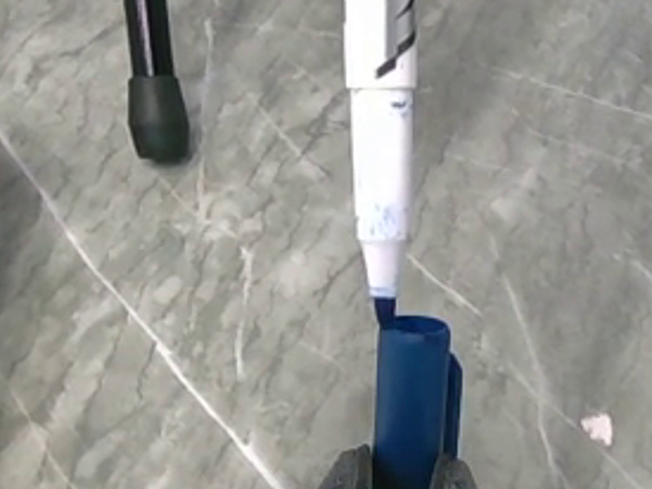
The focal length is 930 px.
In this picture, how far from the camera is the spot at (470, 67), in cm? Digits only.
33.3
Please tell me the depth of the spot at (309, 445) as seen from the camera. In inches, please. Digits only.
9.9
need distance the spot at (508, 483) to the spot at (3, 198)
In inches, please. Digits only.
7.3
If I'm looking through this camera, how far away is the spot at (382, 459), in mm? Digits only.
140
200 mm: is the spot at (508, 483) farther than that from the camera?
yes
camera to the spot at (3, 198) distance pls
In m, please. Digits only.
0.317
